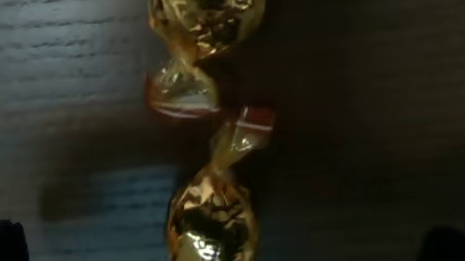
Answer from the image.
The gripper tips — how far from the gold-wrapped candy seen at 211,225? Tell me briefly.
Estimated at 0.5cm.
